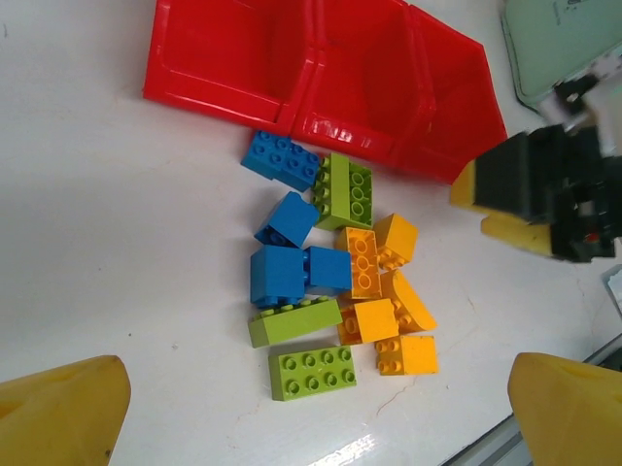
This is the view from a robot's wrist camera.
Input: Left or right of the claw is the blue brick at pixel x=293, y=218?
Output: Left
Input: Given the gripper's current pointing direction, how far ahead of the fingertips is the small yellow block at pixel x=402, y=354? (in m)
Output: Approx. 0.169 metres
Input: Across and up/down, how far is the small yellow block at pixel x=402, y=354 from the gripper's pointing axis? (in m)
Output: Right by 0.072 metres and down by 0.153 metres
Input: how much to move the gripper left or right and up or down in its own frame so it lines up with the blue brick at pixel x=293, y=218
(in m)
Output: Left by 0.018 metres and down by 0.049 metres
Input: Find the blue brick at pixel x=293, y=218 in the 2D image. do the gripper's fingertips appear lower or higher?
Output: Lower
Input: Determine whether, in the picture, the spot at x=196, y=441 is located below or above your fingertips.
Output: Below
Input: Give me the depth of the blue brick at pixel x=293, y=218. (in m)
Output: Approx. 0.302 metres
